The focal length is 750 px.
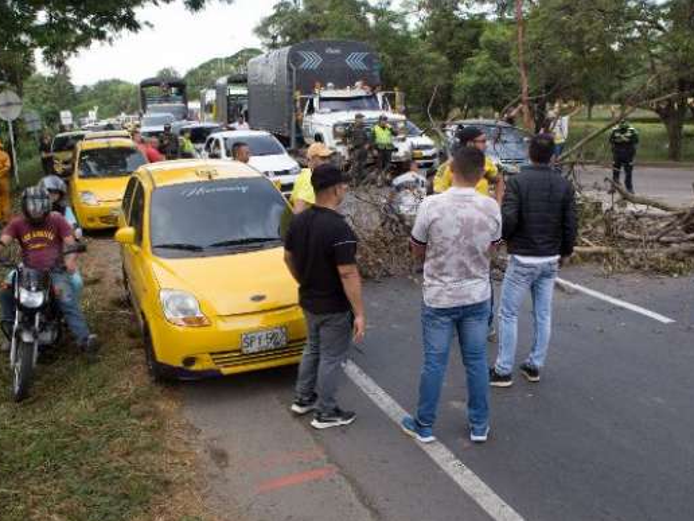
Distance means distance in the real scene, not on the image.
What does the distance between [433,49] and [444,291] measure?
3728 cm

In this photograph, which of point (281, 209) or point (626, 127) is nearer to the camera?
point (281, 209)

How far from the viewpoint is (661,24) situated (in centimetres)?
2399

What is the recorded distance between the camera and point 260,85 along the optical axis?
27.3 m

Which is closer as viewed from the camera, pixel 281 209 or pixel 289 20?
pixel 281 209

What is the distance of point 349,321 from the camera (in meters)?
4.96

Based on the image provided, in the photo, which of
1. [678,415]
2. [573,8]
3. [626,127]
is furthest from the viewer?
[573,8]

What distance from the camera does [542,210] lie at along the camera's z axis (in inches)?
219

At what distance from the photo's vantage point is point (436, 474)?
4478 mm

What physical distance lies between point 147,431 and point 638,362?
13.2 feet

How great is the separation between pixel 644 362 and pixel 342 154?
1237cm

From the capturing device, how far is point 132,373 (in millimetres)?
6164

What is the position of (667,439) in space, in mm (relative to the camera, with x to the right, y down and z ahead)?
(2086, 1164, 4909)

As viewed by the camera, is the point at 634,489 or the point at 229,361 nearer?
the point at 634,489

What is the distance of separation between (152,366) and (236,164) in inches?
99.0

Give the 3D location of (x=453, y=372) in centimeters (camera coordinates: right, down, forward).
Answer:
(88, 92, 616)

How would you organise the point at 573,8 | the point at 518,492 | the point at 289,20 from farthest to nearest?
1. the point at 289,20
2. the point at 573,8
3. the point at 518,492

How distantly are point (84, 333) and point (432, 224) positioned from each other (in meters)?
3.44

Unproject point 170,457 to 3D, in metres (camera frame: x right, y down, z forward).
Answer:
(-1.12, 1.25, 4.72)

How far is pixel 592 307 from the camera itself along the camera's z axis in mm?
8029

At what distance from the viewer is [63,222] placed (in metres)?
6.27

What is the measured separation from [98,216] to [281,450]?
8.46 m

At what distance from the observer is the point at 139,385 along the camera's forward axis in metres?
5.89
